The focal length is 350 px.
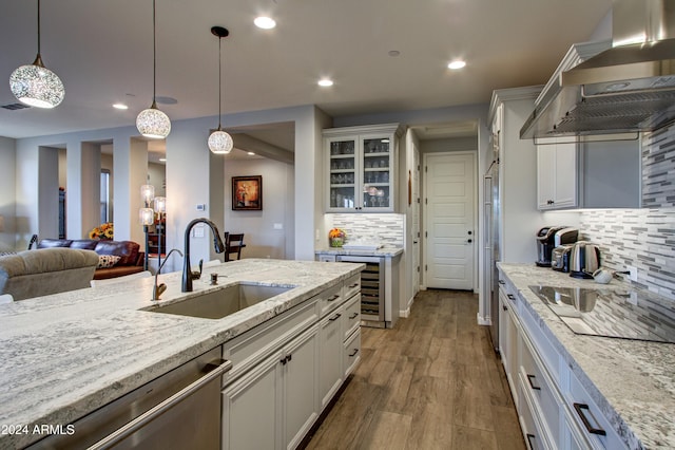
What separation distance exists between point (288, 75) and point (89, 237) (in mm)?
4801

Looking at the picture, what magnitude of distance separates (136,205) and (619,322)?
6215mm

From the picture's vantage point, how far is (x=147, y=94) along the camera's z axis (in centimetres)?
405

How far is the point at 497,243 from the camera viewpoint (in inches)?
128

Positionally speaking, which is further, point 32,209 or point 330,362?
point 32,209

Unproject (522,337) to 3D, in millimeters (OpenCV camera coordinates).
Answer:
(1015, 616, 1903)

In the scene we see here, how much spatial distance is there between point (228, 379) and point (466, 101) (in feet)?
13.6

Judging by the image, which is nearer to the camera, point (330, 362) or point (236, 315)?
point (236, 315)

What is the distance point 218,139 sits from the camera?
3049 mm

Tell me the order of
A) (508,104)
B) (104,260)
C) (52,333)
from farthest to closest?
(104,260) > (508,104) > (52,333)

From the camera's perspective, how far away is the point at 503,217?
318cm

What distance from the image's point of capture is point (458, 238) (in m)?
6.16

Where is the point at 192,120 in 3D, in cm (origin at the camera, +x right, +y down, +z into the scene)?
(-210, -151, 503)

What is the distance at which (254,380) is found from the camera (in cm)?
140

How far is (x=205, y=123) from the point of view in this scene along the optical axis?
4980 millimetres

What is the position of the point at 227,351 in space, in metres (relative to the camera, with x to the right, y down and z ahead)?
(-0.39, 0.44, 1.22)

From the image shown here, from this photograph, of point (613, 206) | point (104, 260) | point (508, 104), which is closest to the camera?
point (613, 206)

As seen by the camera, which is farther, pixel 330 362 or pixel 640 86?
pixel 330 362

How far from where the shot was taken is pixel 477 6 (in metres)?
2.32

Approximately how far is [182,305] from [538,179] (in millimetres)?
2918

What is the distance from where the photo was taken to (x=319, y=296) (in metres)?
2.05

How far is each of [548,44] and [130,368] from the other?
11.4ft

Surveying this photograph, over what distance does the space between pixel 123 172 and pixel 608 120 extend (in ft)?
20.0
